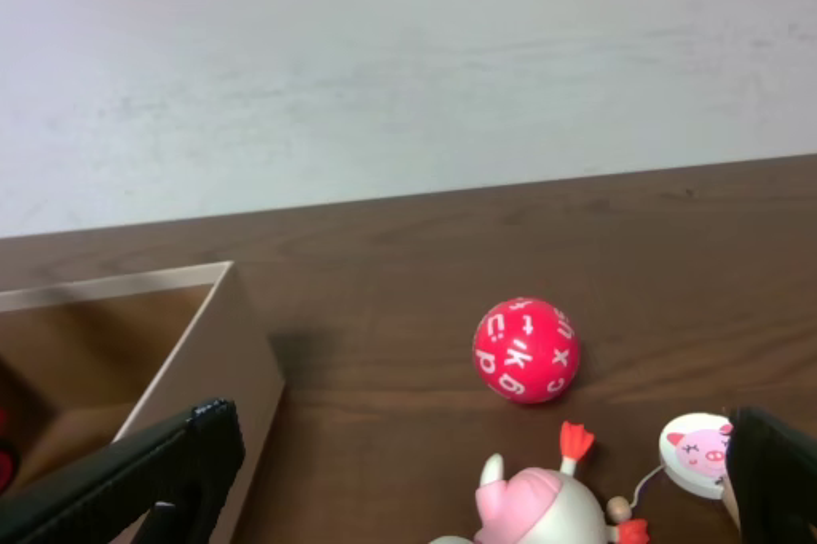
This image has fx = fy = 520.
In this wrist-cam shot, is the red ball right of the fingers?
yep
From where this photo was taken, how far away is the red ball?
11.2 inches
